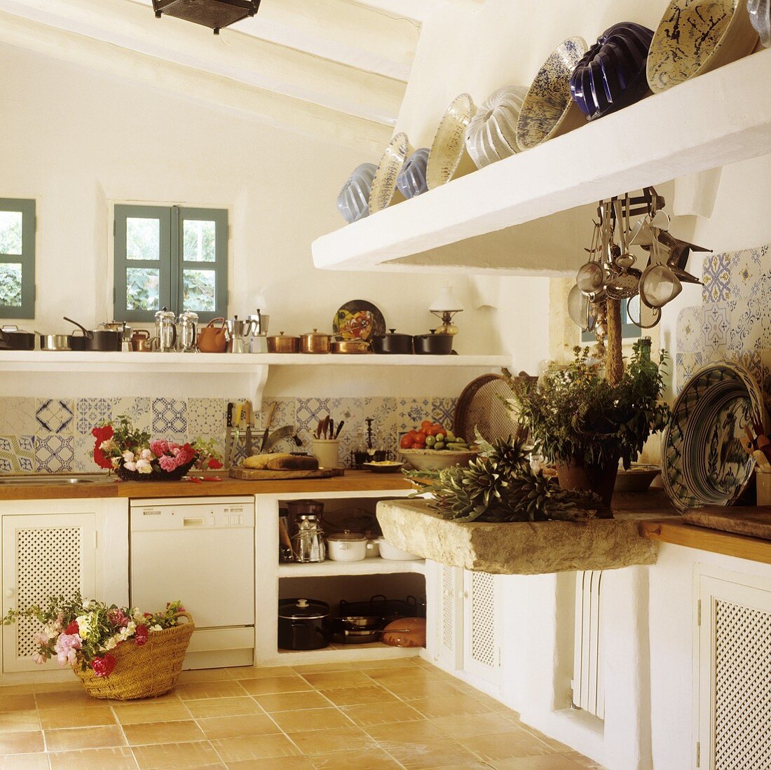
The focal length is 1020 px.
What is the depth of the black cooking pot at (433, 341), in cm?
649.2
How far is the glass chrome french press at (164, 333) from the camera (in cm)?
605.9
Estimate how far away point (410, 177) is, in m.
3.787
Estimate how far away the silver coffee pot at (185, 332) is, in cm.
605.5
